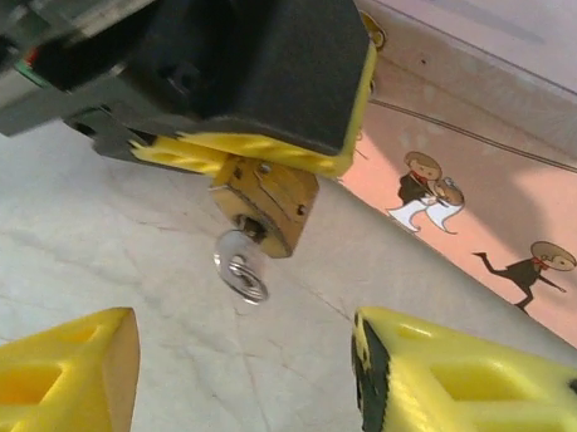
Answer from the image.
Which one are the fingertips closer to: the pink tin seen at column 519, row 96 or the padlock seen at column 267, row 211?
A) the pink tin
B) the padlock
B)
